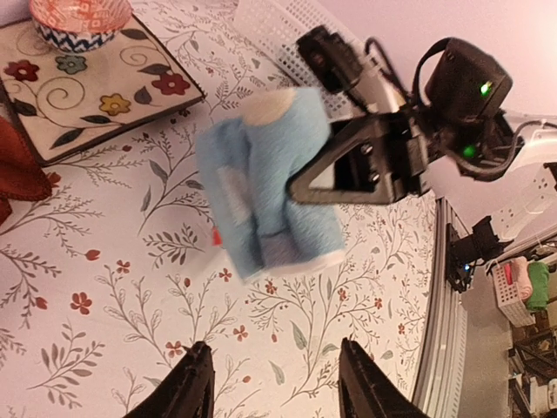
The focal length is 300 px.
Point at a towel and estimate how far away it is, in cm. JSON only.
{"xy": [250, 152], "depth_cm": 19.5}
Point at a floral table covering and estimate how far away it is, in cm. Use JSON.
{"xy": [115, 276], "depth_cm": 20.2}
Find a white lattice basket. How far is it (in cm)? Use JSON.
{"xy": [509, 302], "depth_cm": 68.7}
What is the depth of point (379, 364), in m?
0.32
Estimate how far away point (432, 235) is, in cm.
58.6
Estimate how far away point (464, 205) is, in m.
0.76
